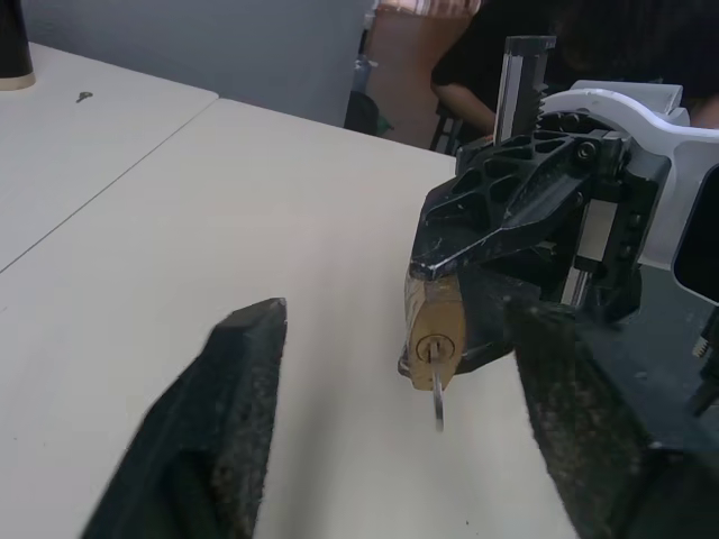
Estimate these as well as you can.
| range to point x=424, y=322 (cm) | 9.3 |
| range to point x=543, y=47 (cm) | 14.4 |
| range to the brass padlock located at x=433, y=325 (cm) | 9.4 |
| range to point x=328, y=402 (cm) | 25.4 |
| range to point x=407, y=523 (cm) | 21.2 |
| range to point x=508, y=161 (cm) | 11.3 |
